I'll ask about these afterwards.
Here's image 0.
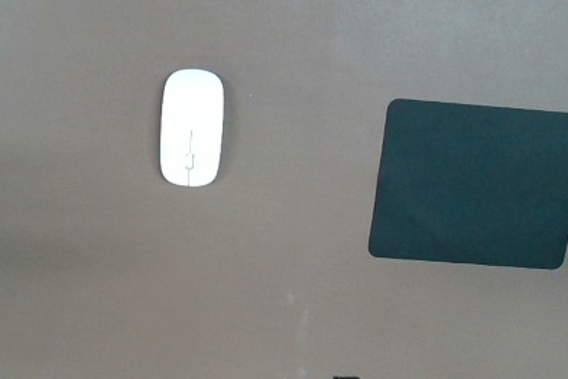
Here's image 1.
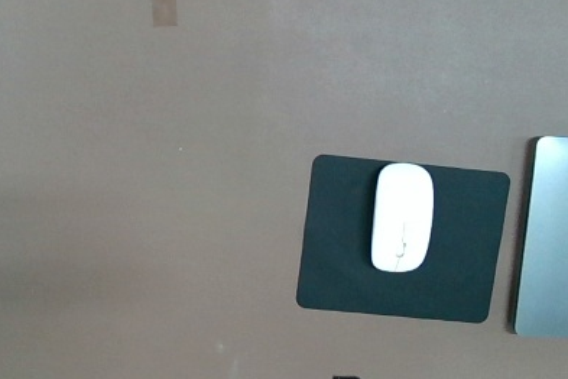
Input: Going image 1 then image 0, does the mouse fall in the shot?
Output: No
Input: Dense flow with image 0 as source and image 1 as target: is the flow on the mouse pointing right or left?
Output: Right
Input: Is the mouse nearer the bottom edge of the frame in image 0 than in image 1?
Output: No
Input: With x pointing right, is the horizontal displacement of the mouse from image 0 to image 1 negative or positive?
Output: Positive
